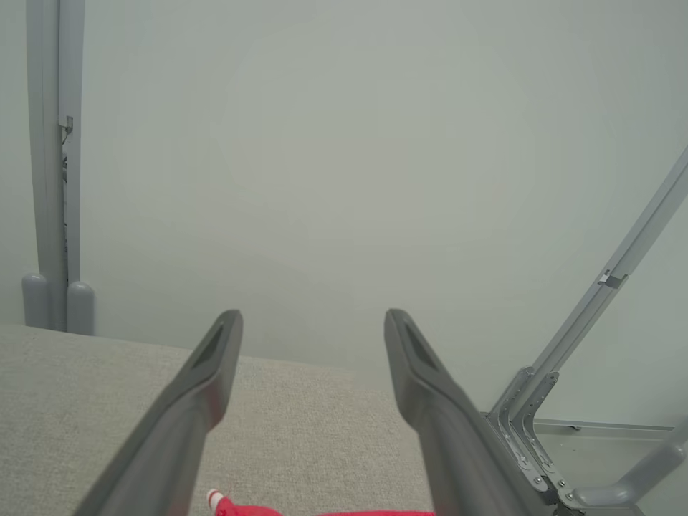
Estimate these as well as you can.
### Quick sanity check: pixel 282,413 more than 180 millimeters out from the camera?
Yes.

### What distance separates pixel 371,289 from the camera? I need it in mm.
676 millimeters.

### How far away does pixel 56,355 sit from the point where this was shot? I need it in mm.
270 millimeters.

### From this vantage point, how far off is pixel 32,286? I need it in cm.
53 centimeters.

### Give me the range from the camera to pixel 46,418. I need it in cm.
21 centimeters.

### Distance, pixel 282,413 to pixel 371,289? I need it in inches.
16 inches.

